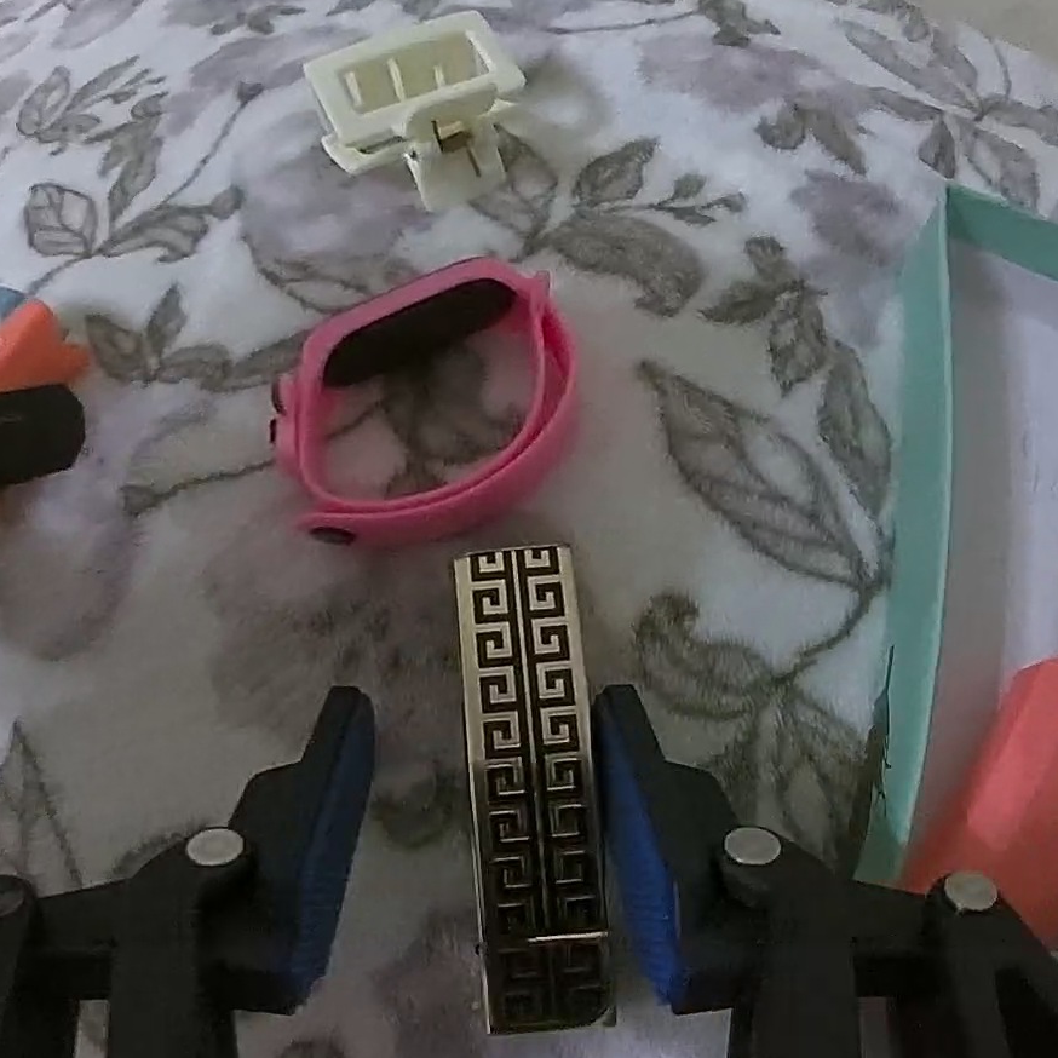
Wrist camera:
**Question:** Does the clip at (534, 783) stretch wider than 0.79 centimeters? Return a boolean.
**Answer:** true

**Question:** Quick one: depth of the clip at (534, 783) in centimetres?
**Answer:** 10.4 centimeters

